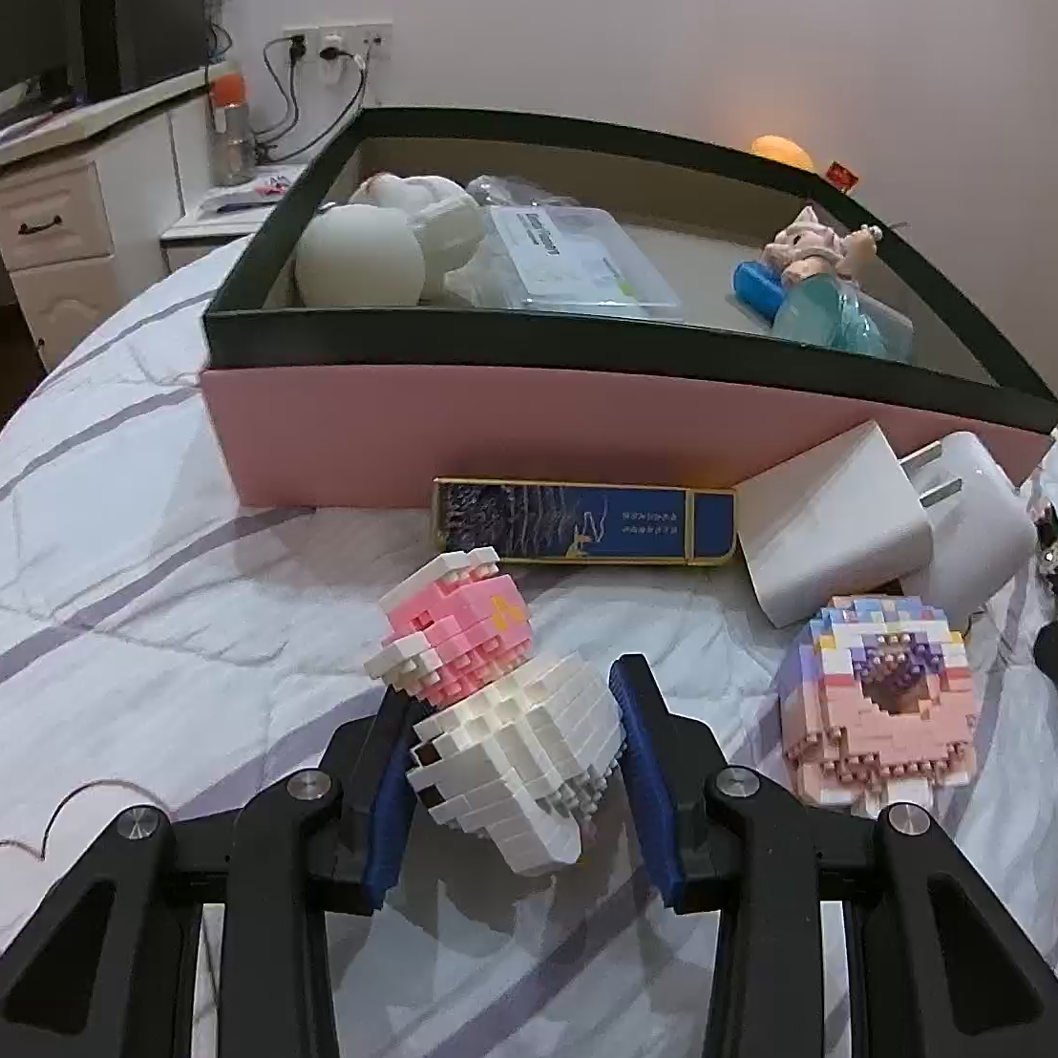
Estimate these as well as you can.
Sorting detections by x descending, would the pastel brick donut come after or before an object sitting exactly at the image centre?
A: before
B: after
A
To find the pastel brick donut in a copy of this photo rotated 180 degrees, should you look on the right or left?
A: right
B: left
B
